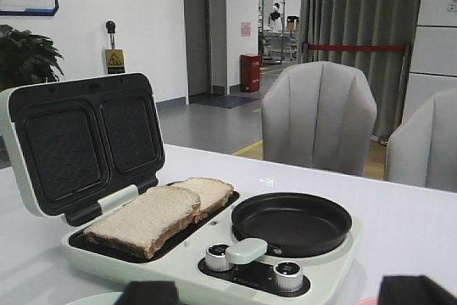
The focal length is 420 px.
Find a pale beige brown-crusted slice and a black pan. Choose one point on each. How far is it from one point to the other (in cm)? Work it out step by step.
Pale beige brown-crusted slice: pixel (138, 228), depth ≈ 51.9 cm
Black pan: pixel (300, 225), depth ≈ 58.8 cm
Difference in the image plane ≈ 20.6 cm
Depth difference = 58.8 − 51.9 = 6.9 cm
Straight-line distance = √(difference in the image plane² + depth difference²) = √(20.6² + 6.9²) = 21.7 cm
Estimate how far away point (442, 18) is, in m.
2.81
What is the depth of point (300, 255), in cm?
49.7
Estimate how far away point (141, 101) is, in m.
0.68
